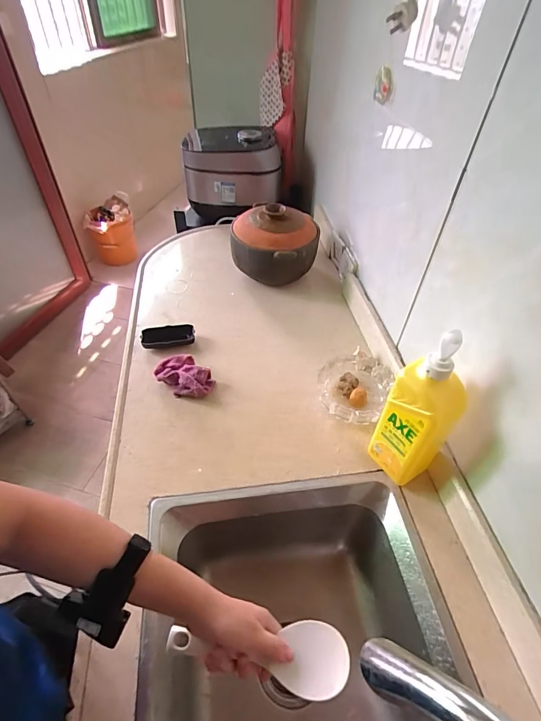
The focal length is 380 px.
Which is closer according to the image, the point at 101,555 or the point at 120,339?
the point at 101,555

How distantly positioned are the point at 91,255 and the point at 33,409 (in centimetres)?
99.5

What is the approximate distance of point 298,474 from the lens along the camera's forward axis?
2.075ft

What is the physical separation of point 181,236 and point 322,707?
110.6 cm

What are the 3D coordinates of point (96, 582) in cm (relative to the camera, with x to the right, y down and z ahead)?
(-17.1, 21.8, 37.4)

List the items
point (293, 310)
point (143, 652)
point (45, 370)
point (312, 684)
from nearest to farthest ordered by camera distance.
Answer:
1. point (312, 684)
2. point (143, 652)
3. point (293, 310)
4. point (45, 370)

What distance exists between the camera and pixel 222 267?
103.4cm

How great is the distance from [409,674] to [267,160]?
1.190m

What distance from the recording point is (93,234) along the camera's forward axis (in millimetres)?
2157

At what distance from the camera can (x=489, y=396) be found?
51.1 centimetres

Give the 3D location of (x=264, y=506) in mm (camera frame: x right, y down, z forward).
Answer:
(-10, 233, 608)

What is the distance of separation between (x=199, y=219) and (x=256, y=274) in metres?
0.523

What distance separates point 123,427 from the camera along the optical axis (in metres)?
0.679

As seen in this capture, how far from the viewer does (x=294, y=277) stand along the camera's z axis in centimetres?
93.9

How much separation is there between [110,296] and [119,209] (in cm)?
51.1

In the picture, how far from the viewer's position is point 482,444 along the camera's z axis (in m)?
0.535

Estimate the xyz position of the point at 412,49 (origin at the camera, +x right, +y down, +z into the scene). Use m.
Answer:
(0.708, -1.545, 1.894)

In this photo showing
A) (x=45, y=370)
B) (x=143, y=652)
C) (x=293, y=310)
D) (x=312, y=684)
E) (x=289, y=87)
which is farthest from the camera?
(x=45, y=370)

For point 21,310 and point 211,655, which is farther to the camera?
point 21,310

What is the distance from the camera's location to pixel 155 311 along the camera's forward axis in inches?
35.36

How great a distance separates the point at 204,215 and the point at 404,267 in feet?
2.489

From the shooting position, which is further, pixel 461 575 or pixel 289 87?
pixel 289 87

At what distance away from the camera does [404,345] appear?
732mm
